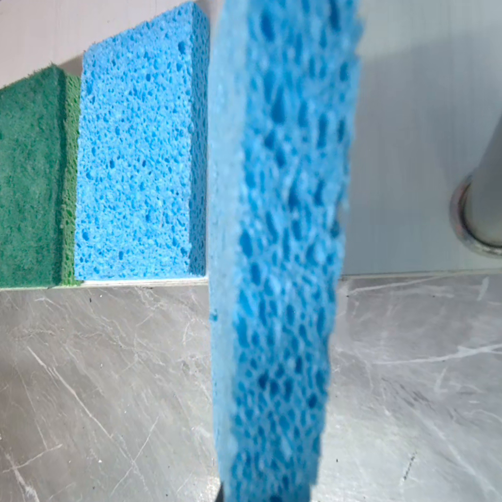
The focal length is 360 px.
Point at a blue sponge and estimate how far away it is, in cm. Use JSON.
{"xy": [142, 165], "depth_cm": 18.7}
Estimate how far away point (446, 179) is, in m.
0.13
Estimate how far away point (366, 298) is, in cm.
20.6
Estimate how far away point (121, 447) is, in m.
0.28
